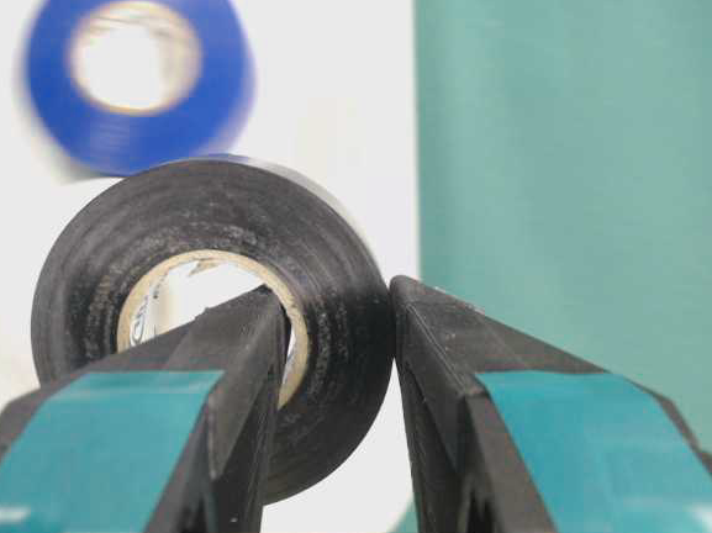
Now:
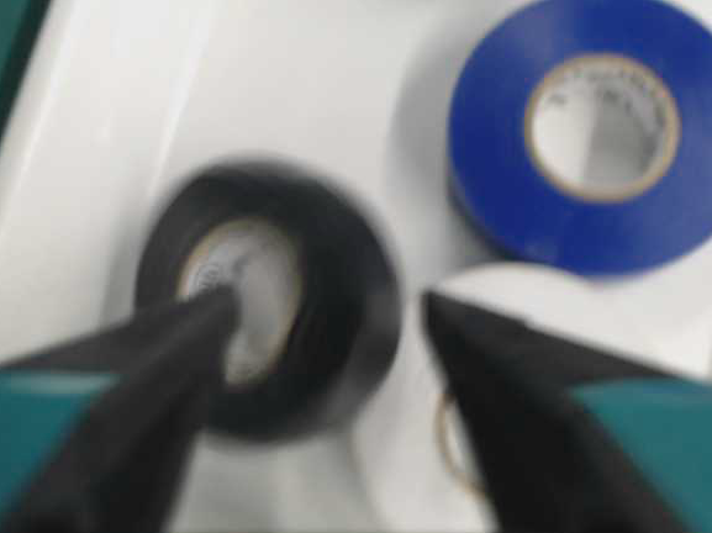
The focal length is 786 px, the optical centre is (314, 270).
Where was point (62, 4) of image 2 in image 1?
out of view
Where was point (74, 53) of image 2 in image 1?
out of view
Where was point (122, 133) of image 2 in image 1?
out of view
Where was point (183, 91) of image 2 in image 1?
out of view
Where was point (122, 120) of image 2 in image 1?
out of view
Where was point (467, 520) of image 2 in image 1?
hidden
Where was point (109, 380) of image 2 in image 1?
on the gripper
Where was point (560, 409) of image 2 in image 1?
on the gripper
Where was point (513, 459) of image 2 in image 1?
on the gripper
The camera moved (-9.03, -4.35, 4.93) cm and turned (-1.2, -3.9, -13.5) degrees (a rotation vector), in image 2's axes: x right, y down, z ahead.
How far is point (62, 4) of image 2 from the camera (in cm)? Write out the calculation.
In image 1: out of view, so can't triangulate
Depth by eye ≈ 19.6 cm
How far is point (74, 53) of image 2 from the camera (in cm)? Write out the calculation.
In image 1: out of view, so can't triangulate
Depth by eye ≈ 19.6 cm
